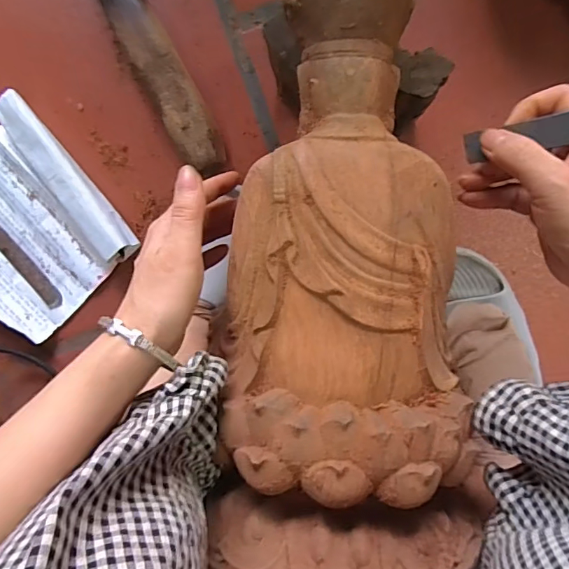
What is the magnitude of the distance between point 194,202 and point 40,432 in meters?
0.154

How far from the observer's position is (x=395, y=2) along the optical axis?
0.906 feet

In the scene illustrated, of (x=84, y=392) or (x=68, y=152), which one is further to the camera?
(x=68, y=152)

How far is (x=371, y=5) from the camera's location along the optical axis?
27.1 cm

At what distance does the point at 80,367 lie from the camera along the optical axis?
0.276m

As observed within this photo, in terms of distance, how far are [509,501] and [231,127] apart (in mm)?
404

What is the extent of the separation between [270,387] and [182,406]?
0.064 m

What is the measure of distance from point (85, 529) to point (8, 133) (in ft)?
1.489

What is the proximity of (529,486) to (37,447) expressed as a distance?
0.292 metres

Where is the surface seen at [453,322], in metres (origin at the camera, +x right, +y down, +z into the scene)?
(0.154, 0.032, 0.448)

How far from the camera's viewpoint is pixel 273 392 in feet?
1.017

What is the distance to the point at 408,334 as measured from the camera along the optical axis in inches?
12.16

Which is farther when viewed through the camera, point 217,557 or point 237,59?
point 237,59

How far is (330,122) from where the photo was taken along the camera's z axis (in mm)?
293

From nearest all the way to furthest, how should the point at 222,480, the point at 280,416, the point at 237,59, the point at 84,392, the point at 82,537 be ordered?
the point at 82,537
the point at 84,392
the point at 280,416
the point at 222,480
the point at 237,59

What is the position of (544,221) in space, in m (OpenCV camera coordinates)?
(0.144, -0.036, 0.267)

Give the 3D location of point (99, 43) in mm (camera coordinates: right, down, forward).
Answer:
(-207, -269, 502)

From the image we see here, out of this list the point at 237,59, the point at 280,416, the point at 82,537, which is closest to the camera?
the point at 82,537

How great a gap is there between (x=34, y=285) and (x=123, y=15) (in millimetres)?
307

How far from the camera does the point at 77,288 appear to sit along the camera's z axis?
52.7cm

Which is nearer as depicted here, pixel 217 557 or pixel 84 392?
pixel 84 392

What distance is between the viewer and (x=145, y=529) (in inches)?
8.86

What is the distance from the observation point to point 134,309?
0.289 meters
